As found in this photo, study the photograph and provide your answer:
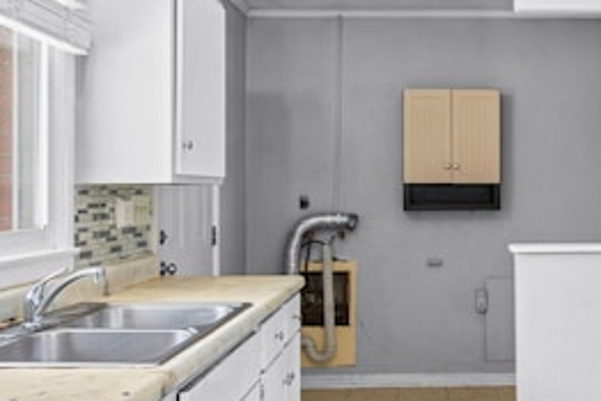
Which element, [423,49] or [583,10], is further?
[423,49]

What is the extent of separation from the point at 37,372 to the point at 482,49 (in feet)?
13.0

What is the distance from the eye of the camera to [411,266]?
5.11 m

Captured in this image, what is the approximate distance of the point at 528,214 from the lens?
4.98 meters

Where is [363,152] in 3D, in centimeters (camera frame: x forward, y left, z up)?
(517, -43, 32)

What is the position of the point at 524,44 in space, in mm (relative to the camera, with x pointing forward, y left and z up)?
(4976, -1479, 1038)

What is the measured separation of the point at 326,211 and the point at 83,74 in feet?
8.68

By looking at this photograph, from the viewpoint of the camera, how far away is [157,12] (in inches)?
108

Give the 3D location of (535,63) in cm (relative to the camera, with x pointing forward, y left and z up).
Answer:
(496, -155, 92)

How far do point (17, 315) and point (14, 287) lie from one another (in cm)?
9

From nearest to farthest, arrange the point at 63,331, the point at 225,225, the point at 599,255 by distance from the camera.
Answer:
the point at 63,331 < the point at 599,255 < the point at 225,225

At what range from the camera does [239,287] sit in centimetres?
311

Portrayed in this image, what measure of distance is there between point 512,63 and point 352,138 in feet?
3.87

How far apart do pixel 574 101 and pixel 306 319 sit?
2283mm

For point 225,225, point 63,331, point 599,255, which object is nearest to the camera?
point 63,331

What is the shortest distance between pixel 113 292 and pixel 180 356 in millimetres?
1280

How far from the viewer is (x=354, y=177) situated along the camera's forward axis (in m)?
5.18

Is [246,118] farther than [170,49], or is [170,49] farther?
[246,118]

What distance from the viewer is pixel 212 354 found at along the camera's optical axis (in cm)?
199

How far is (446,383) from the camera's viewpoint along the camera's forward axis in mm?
5060

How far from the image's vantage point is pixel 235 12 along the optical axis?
501cm

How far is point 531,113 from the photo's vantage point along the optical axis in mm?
4968

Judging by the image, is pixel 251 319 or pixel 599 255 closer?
pixel 251 319
